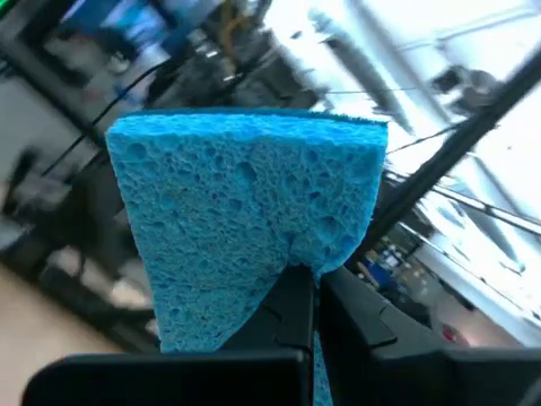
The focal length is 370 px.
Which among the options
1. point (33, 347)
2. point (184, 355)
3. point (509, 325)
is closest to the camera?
point (184, 355)

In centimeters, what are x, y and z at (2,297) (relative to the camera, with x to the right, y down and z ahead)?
(-36.0, 12.8, 48.9)

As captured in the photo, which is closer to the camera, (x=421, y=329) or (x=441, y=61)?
(x=421, y=329)

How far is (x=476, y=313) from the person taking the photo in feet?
16.49

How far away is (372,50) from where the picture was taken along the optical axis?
406.6 cm

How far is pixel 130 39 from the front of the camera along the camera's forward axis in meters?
1.11

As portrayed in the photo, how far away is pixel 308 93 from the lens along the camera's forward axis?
492.2 centimetres

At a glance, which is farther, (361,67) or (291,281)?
(361,67)

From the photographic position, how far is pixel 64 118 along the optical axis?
0.88 m

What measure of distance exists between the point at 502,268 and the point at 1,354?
551.8 cm

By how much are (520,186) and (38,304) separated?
14.767 ft

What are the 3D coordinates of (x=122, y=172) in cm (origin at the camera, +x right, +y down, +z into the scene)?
(-3.9, -0.8, 9.7)

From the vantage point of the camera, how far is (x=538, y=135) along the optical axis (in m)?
3.34

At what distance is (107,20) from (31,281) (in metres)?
0.73

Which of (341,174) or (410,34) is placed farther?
(410,34)

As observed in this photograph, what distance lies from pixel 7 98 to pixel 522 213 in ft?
17.10

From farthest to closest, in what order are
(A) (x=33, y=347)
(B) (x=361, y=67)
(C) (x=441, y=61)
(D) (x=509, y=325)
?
(D) (x=509, y=325) → (B) (x=361, y=67) → (C) (x=441, y=61) → (A) (x=33, y=347)

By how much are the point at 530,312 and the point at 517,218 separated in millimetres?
1559

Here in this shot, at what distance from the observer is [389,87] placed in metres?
4.17

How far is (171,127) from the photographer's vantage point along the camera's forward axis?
0.09 meters

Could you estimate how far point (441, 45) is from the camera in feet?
11.15

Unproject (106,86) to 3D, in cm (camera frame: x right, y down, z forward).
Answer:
(-52.1, -37.0, 116.6)

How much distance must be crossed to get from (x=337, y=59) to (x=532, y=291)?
3.84 metres
